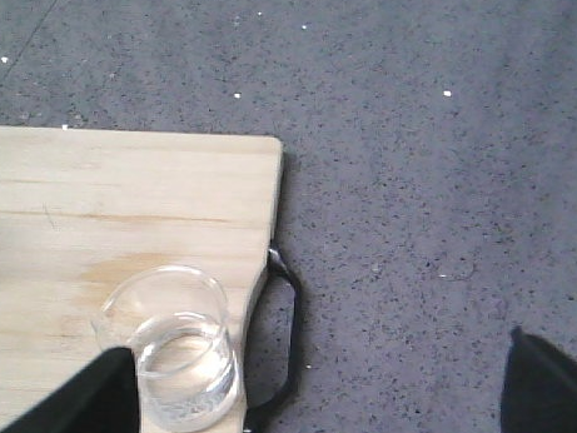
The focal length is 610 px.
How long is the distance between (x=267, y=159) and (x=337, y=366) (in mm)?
137

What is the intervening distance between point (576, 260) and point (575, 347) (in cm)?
5.7

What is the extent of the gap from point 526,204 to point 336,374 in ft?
0.54

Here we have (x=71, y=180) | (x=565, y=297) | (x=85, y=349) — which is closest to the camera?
(x=85, y=349)

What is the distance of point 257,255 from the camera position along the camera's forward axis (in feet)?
1.08

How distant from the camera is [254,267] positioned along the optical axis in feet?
1.06

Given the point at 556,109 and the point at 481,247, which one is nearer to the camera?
the point at 481,247

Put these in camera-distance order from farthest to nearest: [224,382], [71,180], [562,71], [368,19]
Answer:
[368,19], [562,71], [71,180], [224,382]

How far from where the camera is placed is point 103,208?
0.36 metres

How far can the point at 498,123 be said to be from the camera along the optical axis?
0.42m

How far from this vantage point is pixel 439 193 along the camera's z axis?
1.244 feet

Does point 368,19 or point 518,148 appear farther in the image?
point 368,19

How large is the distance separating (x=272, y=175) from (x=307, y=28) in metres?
0.19

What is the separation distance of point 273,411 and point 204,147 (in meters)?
0.17

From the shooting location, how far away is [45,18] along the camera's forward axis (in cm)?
52.5

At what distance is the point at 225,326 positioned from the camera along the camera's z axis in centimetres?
26.3

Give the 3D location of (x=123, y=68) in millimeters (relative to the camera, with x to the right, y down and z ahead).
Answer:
(-125, -113, 477)

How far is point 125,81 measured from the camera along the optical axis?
0.47 meters

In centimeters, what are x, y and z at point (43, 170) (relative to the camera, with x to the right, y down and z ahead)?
(-14.7, -2.7, 38.0)

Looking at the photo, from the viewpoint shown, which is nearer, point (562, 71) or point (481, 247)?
point (481, 247)

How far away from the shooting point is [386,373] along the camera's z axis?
0.30 metres

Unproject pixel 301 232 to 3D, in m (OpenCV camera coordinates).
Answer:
(0.007, 0.009, 0.364)

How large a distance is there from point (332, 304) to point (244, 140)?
125 mm
